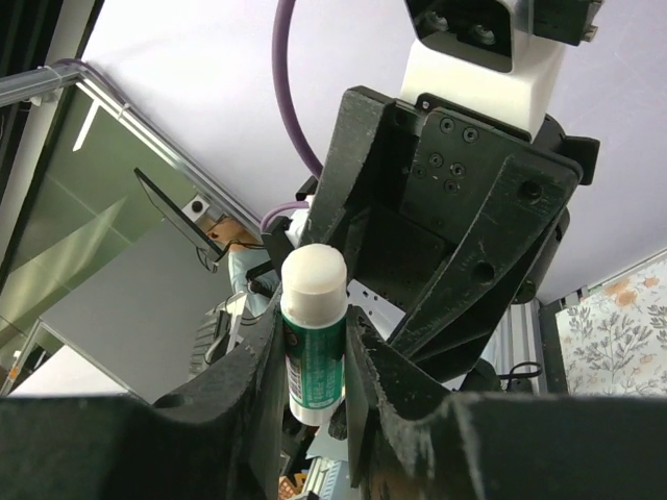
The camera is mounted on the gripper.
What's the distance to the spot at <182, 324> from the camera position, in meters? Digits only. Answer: 2.296
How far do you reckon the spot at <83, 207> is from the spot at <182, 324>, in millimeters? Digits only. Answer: 1680
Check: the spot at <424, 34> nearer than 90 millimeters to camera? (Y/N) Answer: N
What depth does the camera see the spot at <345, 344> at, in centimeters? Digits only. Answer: 10.3
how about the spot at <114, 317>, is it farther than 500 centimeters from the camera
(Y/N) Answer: N
